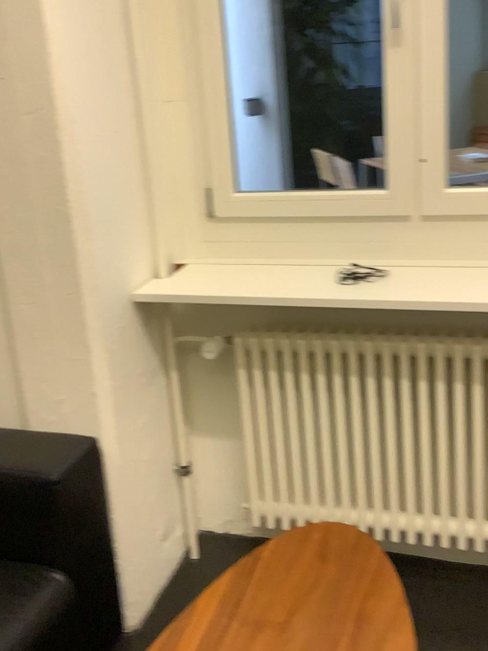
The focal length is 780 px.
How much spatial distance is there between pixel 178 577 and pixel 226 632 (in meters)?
0.80

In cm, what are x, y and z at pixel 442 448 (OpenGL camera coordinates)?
(53, -33, -210)

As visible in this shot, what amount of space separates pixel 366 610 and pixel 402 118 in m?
1.22

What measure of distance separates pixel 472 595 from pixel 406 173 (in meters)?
1.18

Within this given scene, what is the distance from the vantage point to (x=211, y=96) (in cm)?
224

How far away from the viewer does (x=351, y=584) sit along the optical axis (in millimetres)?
1674

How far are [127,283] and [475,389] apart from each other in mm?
938

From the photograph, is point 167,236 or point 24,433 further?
point 167,236

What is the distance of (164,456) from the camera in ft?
7.43

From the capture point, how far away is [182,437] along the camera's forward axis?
2.40 m

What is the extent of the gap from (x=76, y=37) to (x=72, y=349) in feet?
2.47

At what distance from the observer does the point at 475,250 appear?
2100 mm

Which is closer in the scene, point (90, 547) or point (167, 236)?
point (90, 547)

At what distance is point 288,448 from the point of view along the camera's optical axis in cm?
228

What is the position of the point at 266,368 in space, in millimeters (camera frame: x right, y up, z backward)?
(65, -120, -2234)

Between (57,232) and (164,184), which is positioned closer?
(57,232)

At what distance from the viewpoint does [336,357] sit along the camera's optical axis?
2.14 metres

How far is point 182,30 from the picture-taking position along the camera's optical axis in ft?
7.06

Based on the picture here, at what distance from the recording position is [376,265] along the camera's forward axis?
7.05 feet

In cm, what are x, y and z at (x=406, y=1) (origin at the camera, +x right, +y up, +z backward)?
(42, 83, -194)

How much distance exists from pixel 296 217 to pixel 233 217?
0.63 ft
